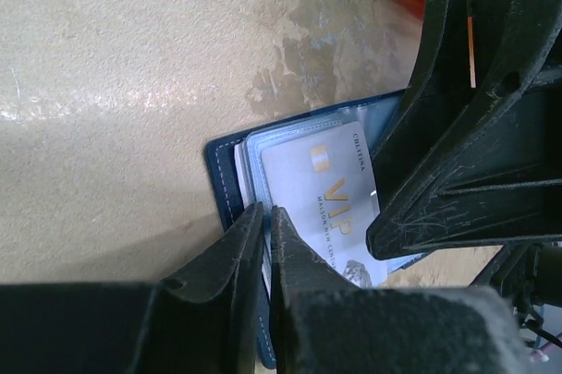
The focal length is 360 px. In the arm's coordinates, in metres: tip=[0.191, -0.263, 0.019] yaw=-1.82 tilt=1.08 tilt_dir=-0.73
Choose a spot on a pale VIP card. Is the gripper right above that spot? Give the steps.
Pale VIP card: pixel (320, 177)
Spot straight below the gripper: (265, 214)
Offset right in the image ≈ 0.026 m
Offset up in the image ≈ 0.015 m
Image right, in the arm's axes = (cos(yaw), sin(yaw)) = (cos(-1.82), sin(-1.82)) = (-0.247, -0.969)
Image up, in the arm's axes = (-sin(yaw), cos(yaw)) = (0.969, -0.247)
Move = offset right * image right + offset up * image up = 0.026 * (-0.247, -0.969) + 0.015 * (0.969, -0.247) = (0.008, -0.029) m
New position = tip + move = (0.191, -0.263) + (0.008, -0.029) = (0.199, -0.292) m
Distance to move = sqrt(0.008^2 + (-0.029)^2) = 0.030 m
Lined up (within 0.02 m)? 0.030 >= 0.02, so no
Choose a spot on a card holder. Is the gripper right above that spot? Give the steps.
Card holder: pixel (373, 111)
Spot straight below the gripper: (265, 214)
Offset right in the image ≈ 0.059 m
Offset up in the image ≈ 0.048 m
Image right, in the arm's axes = (cos(yaw), sin(yaw)) = (cos(-1.82), sin(-1.82)) = (-0.247, -0.969)
Image up, in the arm's axes = (-sin(yaw), cos(yaw)) = (0.969, -0.247)
Move = offset right * image right + offset up * image up = 0.059 * (-0.247, -0.969) + 0.048 * (0.969, -0.247) = (0.032, -0.069) m
New position = tip + move = (0.191, -0.263) + (0.032, -0.069) = (0.223, -0.332) m
Distance to move = sqrt(0.032^2 + (-0.069)^2) = 0.076 m
Lined up (within 0.02 m)? 0.076 >= 0.02, so no
